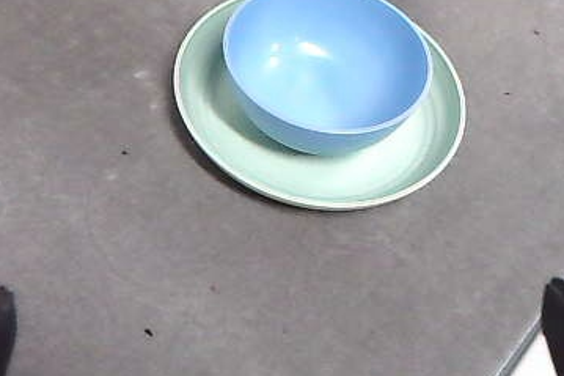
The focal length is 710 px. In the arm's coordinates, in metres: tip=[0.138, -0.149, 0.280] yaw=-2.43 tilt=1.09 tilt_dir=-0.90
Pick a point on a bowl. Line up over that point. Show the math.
Bowl: at (324, 62)
Spot straight below the gripper: below the picture
Error right in the picture: about 0.049 m
Error up in the picture: about 0.322 m
Picture right, in the arm's axes = (cos(yaw), sin(yaw)) = (cos(-2.43), sin(-2.43)) = (-0.757, -0.653)
Picture up, in the arm's axes = (-sin(yaw), cos(yaw)) = (0.653, -0.757)
Move = error right * picture right + error up * picture up = 0.049 * (-0.757, -0.653) + 0.322 * (0.653, -0.757) = (0.173, -0.276) m
New position = tip + move = (0.138, -0.149) + (0.173, -0.276) = (0.311, -0.425) m
Distance to move = sqrt(0.173^2 + (-0.276)^2) = 0.326 m
Lined up already (within 0.02 m)? 0.326 >= 0.02, so no
